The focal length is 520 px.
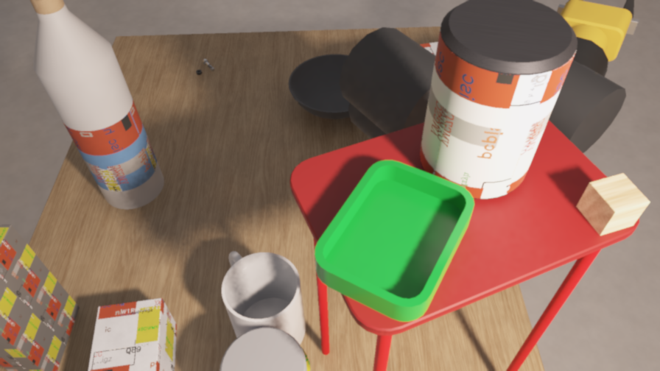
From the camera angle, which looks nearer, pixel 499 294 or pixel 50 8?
pixel 50 8

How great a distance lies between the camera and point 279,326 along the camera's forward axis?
54.0cm

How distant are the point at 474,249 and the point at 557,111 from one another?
282 millimetres

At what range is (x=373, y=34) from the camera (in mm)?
522

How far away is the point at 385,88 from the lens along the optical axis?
19.48 inches

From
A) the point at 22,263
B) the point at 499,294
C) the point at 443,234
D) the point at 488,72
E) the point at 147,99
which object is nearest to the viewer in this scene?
the point at 488,72

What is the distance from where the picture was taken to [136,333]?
550 mm

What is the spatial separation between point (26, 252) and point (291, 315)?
11.13 inches

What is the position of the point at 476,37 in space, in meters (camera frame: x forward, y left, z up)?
(0.279, -0.079, 0.080)

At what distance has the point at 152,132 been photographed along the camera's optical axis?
0.852 metres

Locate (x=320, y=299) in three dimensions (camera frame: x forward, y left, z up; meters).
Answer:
(0.500, 0.009, -0.110)

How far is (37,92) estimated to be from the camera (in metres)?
2.332

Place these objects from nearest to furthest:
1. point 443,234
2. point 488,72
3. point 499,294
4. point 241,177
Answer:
1. point 488,72
2. point 443,234
3. point 499,294
4. point 241,177

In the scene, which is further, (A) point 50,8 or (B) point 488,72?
(A) point 50,8

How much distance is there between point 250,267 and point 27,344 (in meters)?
0.240

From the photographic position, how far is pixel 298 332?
23.13 inches

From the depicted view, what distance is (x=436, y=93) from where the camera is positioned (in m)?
0.310

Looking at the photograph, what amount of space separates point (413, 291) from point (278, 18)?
2.580 metres

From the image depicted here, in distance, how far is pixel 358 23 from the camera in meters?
2.643

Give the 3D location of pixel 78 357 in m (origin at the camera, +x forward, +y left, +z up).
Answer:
(0.606, 0.294, -0.201)

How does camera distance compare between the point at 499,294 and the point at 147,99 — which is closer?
the point at 499,294

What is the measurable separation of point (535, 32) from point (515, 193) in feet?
0.371

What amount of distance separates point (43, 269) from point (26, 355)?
3.55 inches
